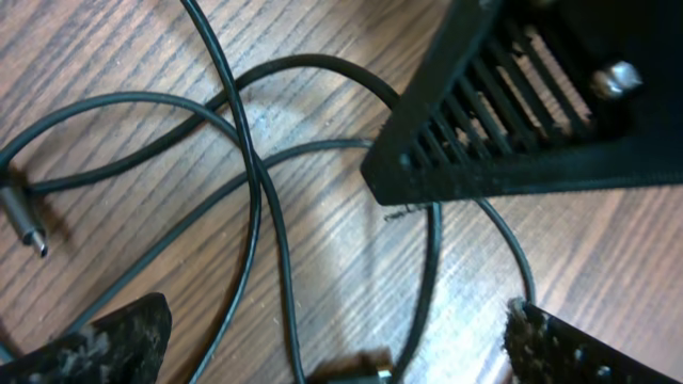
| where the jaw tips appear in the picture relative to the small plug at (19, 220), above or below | below |
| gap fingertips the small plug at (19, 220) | 13.6 cm |
